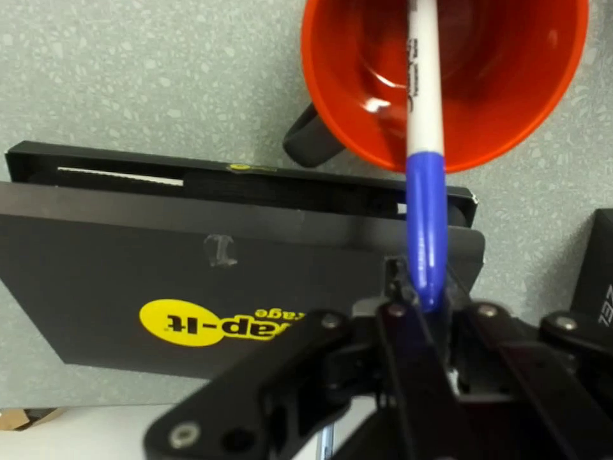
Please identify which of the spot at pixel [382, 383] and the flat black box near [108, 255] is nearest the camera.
The spot at pixel [382, 383].
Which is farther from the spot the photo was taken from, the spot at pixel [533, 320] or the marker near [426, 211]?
The spot at pixel [533, 320].
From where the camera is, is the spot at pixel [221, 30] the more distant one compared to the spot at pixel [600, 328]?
Yes.
